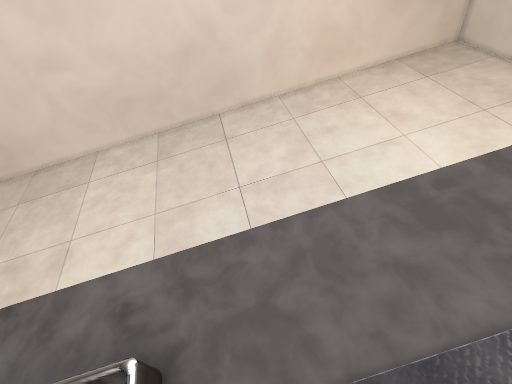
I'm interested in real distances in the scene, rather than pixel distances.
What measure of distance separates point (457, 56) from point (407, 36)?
0.393m

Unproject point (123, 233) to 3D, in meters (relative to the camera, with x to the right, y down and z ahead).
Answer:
(-0.728, 0.228, 1.493)

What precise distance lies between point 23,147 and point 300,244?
244.7cm

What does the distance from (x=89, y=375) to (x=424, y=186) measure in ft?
1.382

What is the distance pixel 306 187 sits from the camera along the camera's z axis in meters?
1.453

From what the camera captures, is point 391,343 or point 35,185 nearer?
point 391,343

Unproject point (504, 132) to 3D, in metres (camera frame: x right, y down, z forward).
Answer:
(1.312, -0.314, 1.436)

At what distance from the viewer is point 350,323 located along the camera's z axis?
0.269 meters

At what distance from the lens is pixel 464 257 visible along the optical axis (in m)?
0.290

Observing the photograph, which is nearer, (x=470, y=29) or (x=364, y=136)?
(x=364, y=136)

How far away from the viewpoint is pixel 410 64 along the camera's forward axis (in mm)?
2094

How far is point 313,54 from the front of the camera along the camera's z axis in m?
2.018

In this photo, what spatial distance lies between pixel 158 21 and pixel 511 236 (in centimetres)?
195.4

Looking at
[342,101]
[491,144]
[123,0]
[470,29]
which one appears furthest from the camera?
[470,29]

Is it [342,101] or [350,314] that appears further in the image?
[342,101]

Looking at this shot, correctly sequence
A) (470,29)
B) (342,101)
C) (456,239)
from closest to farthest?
(456,239) < (342,101) < (470,29)

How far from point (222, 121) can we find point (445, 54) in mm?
1789

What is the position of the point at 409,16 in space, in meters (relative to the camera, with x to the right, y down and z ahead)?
(1.123, -1.284, 1.990)

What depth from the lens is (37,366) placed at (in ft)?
0.991

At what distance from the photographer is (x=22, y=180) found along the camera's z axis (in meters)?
2.081

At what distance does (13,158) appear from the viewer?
2.033 metres

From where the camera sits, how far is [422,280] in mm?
283

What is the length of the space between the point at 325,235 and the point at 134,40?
188.9cm
